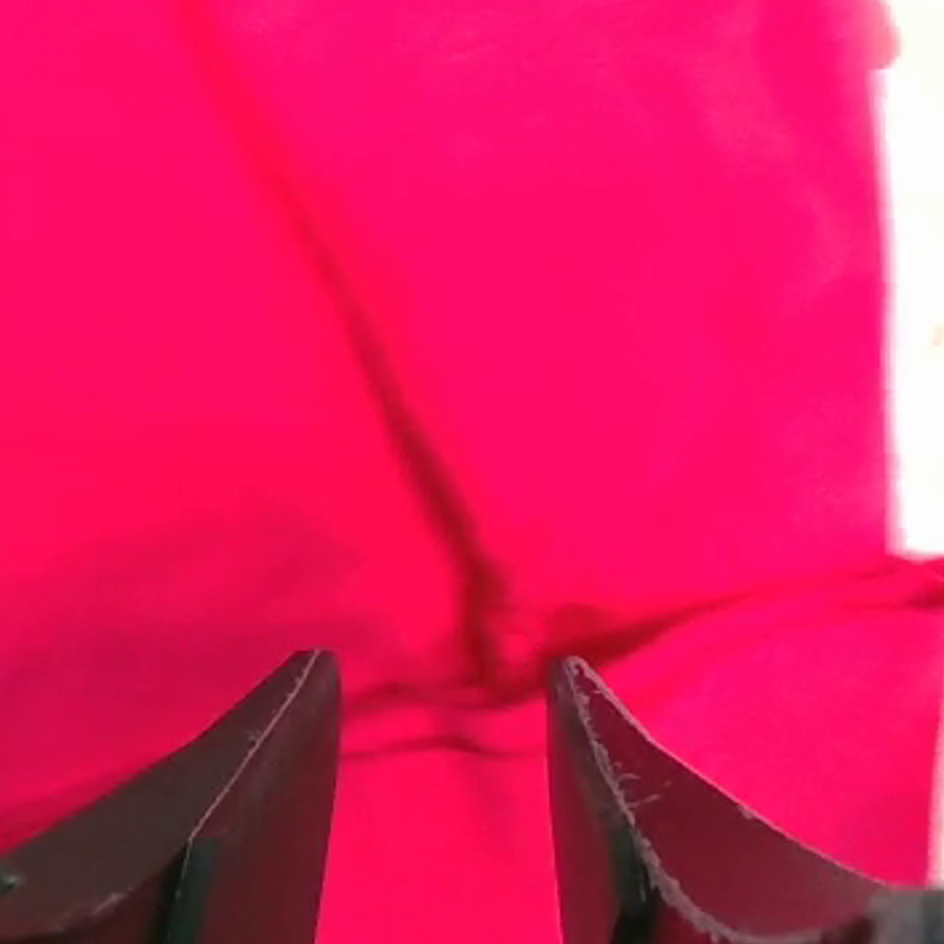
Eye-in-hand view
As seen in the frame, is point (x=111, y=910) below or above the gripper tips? Point (x=111, y=910) appears below the gripper tips in the frame.
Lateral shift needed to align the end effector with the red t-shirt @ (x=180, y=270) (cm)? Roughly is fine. About 4 centimetres to the left, I think.
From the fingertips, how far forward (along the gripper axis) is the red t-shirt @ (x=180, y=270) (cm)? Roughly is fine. 6 centimetres forward.
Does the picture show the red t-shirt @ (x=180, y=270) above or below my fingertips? In the picture, the red t-shirt @ (x=180, y=270) is above the fingertips.
